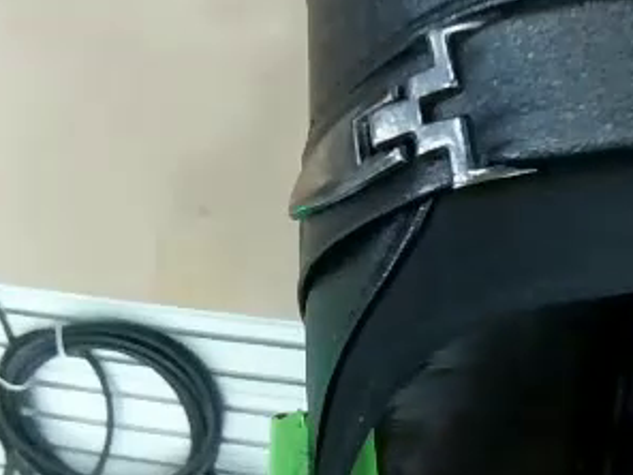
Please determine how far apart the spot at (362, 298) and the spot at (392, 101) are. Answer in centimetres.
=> Around 2.5 cm, point to point.
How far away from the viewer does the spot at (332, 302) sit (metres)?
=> It's about 0.103 m away.
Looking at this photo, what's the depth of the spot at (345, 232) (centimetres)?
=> 10.0 cm from the camera.
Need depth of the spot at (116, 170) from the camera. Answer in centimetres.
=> It's 35.6 cm away.
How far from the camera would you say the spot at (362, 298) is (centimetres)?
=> I'd estimate 9.7 cm.
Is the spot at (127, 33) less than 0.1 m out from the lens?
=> No
